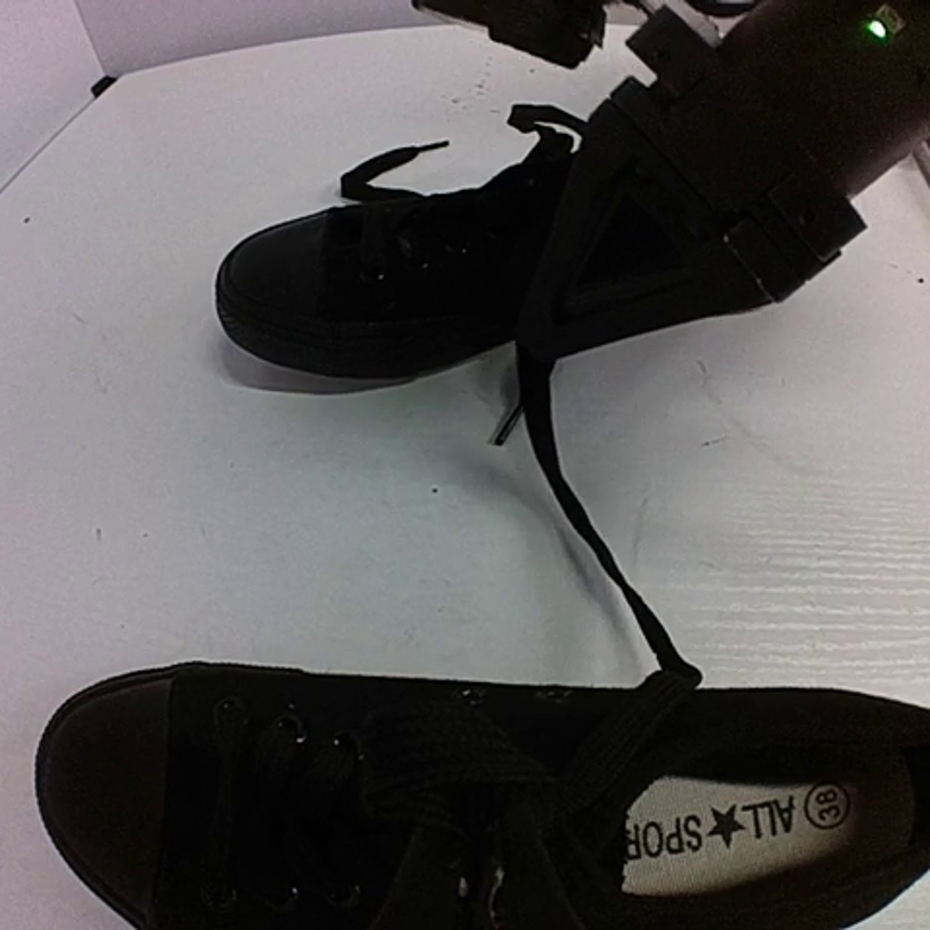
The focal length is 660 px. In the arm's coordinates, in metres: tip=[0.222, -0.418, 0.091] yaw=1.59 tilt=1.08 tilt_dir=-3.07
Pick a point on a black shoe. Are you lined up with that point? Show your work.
Black shoe: pixel (394, 285)
Spot straight below the gripper: (519, 824)
Error right in the image: about -0.037 m
Error up in the image: about 0.171 m
Image right, in the arm's axes = (cos(yaw), sin(yaw)) = (cos(1.59), sin(1.59)) = (-0.019, 1.000)
Image up, in the arm's axes = (-sin(yaw), cos(yaw)) = (-1.000, -0.019)
Move = error right * image right + error up * image up = -0.037 * (-0.019, 1.000) + 0.171 * (-1.000, -0.019) = (-0.170, -0.040) m
Goal = tip + move = (0.222, -0.418) + (-0.170, -0.040) = (0.052, -0.458) m
Distance to move = sqrt((-0.170)^2 + (-0.040)^2) = 0.175 m
Lined up (within 0.02 m)? 0.175 >= 0.02, so no
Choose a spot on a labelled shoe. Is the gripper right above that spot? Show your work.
Labelled shoe: pixel (217, 795)
Spot straight below the gripper: (519, 824)
Error right in the image: about -0.069 m
Error up in the image: about 0.000 m
Image right, in the arm's axes = (cos(yaw), sin(yaw)) = (cos(1.59), sin(1.59)) = (-0.019, 1.000)
Image up, in the arm's axes = (-sin(yaw), cos(yaw)) = (-1.000, -0.019)
Move = error right * image right + error up * image up = -0.069 * (-0.019, 1.000) + 0.000 * (-1.000, -0.019) = (0.001, -0.069) m
Goal = tip + move = (0.222, -0.418) + (0.001, -0.069) = (0.223, -0.487) m
Distance to move = sqrt(0.001^2 + (-0.069)^2) = 0.069 m
Lined up (within 0.02 m)? 0.069 >= 0.02, so no
